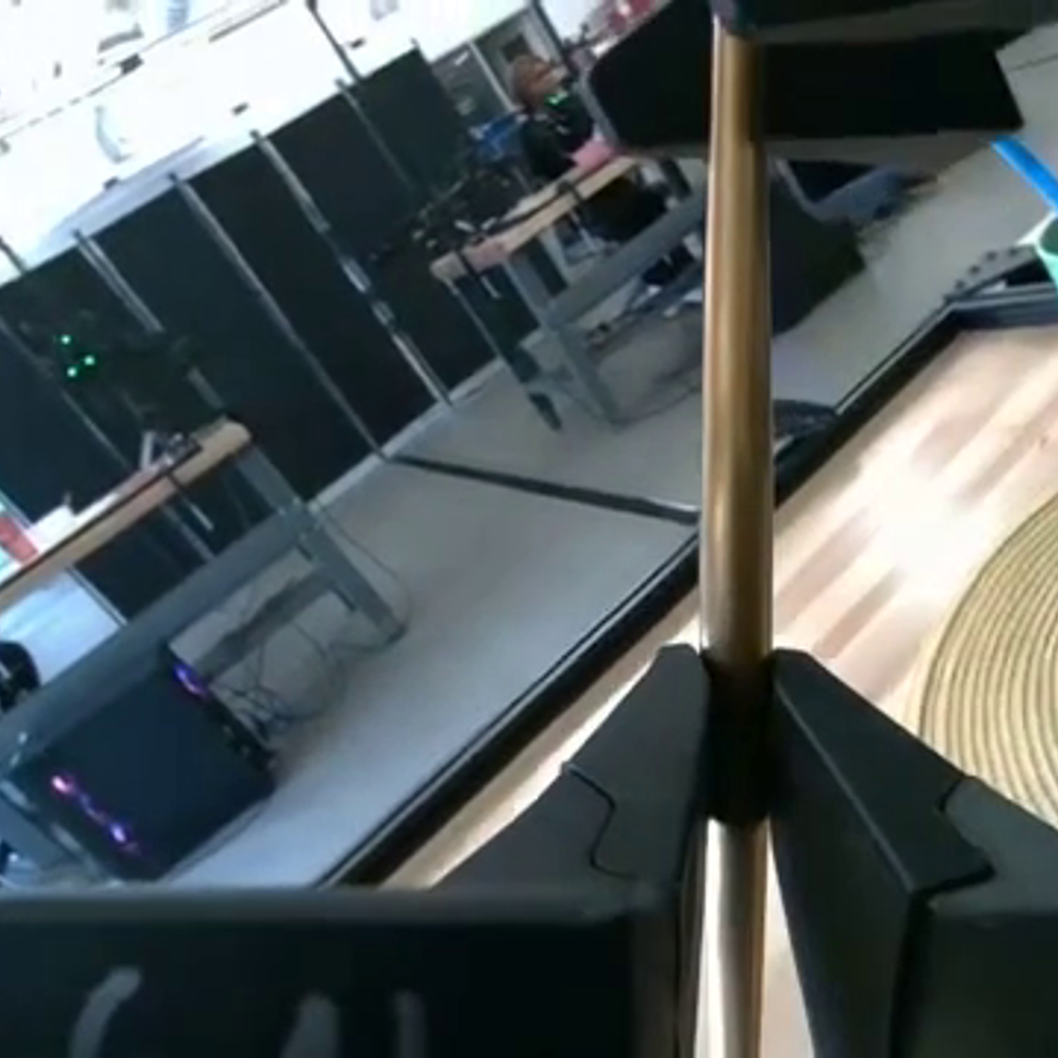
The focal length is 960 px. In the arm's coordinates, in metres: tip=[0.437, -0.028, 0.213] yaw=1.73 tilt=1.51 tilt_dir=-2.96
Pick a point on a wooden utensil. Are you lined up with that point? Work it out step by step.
Wooden utensil: at (736, 380)
Where the gripper would land if lowered vertically: (749, 703)
Error right in the image ≈ 0.014 m
Error up in the image ≈ 0.010 m
Image right, in the arm's axes = (cos(yaw), sin(yaw)) = (cos(1.73), sin(1.73)) = (-0.159, 0.987)
Image up, in the arm's axes = (-sin(yaw), cos(yaw)) = (-0.987, -0.159)
Move = error right × image right + error up × image up = 0.014 × (-0.159, 0.987) + 0.010 × (-0.987, -0.159) = (-0.012, 0.012) m
New position = tip + move = (0.437, -0.028) + (-0.012, 0.012) = (0.425, -0.016) m
Length of the move = √((-0.012)² + 0.012²) = 0.017 m
Lined up (within 0.02 m)? 0.017 < 0.02, so yes
